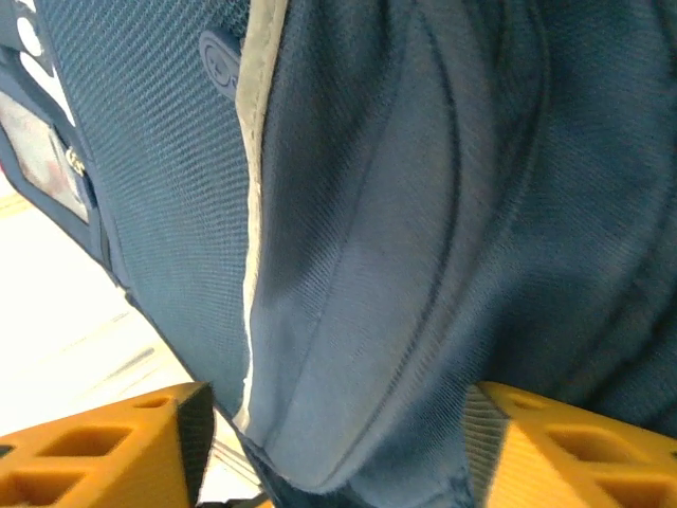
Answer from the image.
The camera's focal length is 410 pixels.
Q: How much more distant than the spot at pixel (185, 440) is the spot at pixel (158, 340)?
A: In this image, the spot at pixel (158, 340) is behind the spot at pixel (185, 440) by roughly 60.4 cm.
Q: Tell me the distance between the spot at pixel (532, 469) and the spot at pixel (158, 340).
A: The 3D distance between the spot at pixel (532, 469) and the spot at pixel (158, 340) comes to 71.1 cm.
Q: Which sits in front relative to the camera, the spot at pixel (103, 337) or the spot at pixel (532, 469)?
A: Of the two, the spot at pixel (103, 337) and the spot at pixel (532, 469), the one nearest the camera is the spot at pixel (532, 469).
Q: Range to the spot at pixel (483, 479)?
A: The depth of the spot at pixel (483, 479) is 8.3 cm.
